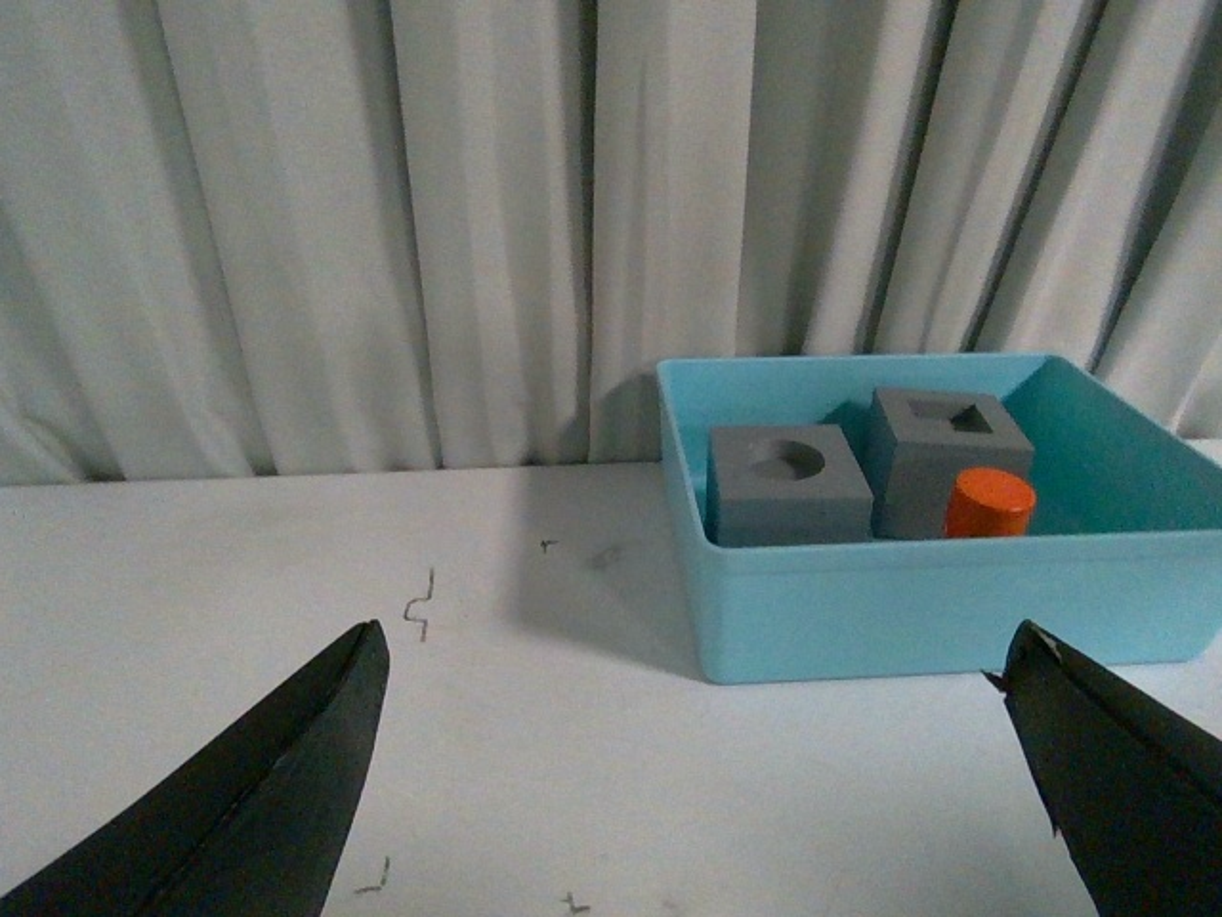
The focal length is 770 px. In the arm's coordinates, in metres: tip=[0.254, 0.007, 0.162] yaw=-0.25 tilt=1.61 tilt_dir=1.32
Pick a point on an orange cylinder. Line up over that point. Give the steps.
Orange cylinder: at (990, 505)
Where the gripper would land: below the picture
Error right in the picture ≈ 0.212 m
Error up in the picture ≈ 0.293 m
Picture right, in the arm's axes = (cos(yaw), sin(yaw)) = (cos(-0.25), sin(-0.25)) = (0.969, -0.247)
Picture up, in the arm's axes = (-sin(yaw), cos(yaw)) = (0.247, 0.969)
Move = error right * picture right + error up * picture up = 0.212 * (0.969, -0.247) + 0.293 * (0.247, 0.969) = (0.278, 0.232) m
Target = tip + move = (0.254, 0.007) + (0.278, 0.232) = (0.532, 0.239) m
Distance to move = sqrt(0.278^2 + 0.232^2) = 0.362 m
Lined up before moving (within 0.02 m)? 0.362 >= 0.02, so no
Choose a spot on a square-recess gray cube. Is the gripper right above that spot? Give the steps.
Square-recess gray cube: at (787, 486)
Where the gripper would land: below the picture
Error right in the picture ≈ 0.100 m
Error up in the picture ≈ 0.312 m
Picture right, in the arm's axes = (cos(yaw), sin(yaw)) = (cos(-0.25), sin(-0.25)) = (0.969, -0.247)
Picture up, in the arm's axes = (-sin(yaw), cos(yaw)) = (0.247, 0.969)
Move = error right * picture right + error up * picture up = 0.100 * (0.969, -0.247) + 0.312 * (0.247, 0.969) = (0.174, 0.278) m
Target = tip + move = (0.254, 0.007) + (0.174, 0.278) = (0.428, 0.285) m
Distance to move = sqrt(0.174^2 + 0.278^2) = 0.328 m
Lined up (within 0.02 m)? 0.328 >= 0.02, so no
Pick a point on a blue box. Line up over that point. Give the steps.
Blue box: at (860, 621)
Where the gripper would land: below the picture
Error right in the picture ≈ 0.130 m
Error up in the picture ≈ 0.241 m
Picture right, in the arm's axes = (cos(yaw), sin(yaw)) = (cos(-0.25), sin(-0.25)) = (0.969, -0.247)
Picture up, in the arm's axes = (-sin(yaw), cos(yaw)) = (0.247, 0.969)
Move = error right * picture right + error up * picture up = 0.130 * (0.969, -0.247) + 0.241 * (0.247, 0.969) = (0.185, 0.201) m
Target = tip + move = (0.254, 0.007) + (0.185, 0.201) = (0.439, 0.208) m
Distance to move = sqrt(0.185^2 + 0.201^2) = 0.273 m
Lined up before moving (within 0.02 m)? 0.273 >= 0.02, so no
